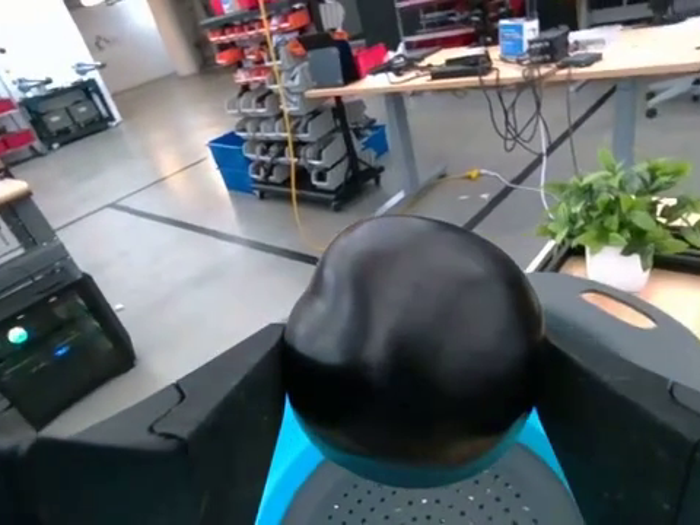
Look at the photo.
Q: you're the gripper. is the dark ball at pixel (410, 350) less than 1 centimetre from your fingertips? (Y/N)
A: N
